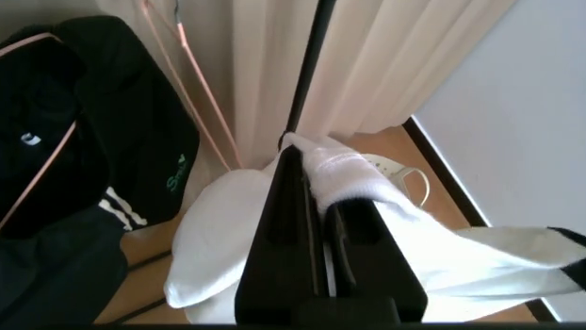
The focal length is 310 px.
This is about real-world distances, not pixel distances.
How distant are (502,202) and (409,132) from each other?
57.3 centimetres

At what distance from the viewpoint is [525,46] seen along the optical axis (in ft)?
3.424

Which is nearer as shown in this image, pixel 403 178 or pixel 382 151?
pixel 403 178

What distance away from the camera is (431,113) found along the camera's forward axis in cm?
154.7

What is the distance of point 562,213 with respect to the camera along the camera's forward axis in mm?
1130

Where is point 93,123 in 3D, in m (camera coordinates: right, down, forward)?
(-0.261, -0.055, 0.400)

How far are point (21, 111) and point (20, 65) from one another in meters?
0.054

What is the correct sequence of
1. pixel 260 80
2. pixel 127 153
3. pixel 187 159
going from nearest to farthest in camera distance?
1. pixel 127 153
2. pixel 187 159
3. pixel 260 80

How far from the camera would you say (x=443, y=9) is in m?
0.891

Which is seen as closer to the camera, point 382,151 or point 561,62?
point 561,62

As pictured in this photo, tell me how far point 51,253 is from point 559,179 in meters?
1.441

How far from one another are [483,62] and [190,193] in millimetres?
1237

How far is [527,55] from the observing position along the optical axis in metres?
1.048

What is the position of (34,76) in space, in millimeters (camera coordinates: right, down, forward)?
(-299, -102, 352)

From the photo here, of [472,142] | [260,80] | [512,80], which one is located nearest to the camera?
[260,80]

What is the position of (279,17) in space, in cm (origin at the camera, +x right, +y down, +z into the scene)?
(-3.1, -33.3, 69.6)

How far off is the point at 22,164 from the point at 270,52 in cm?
58.9

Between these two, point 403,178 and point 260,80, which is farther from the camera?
point 403,178

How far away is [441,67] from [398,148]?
532 mm

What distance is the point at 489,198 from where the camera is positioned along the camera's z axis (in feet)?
4.621

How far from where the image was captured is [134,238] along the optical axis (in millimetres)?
1262

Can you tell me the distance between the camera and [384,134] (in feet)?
5.640

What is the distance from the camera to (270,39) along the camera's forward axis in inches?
29.68
